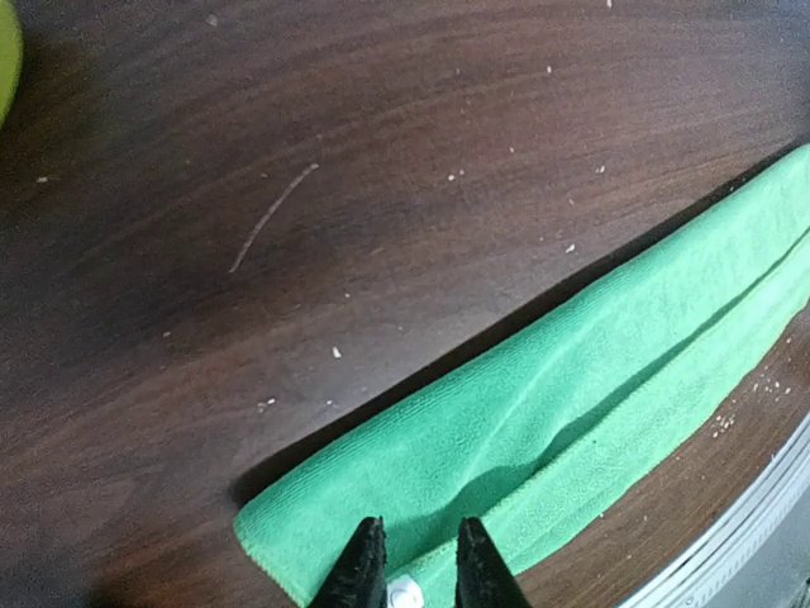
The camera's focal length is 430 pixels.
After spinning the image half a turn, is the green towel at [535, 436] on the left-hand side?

yes

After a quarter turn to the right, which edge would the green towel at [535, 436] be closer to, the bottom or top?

bottom

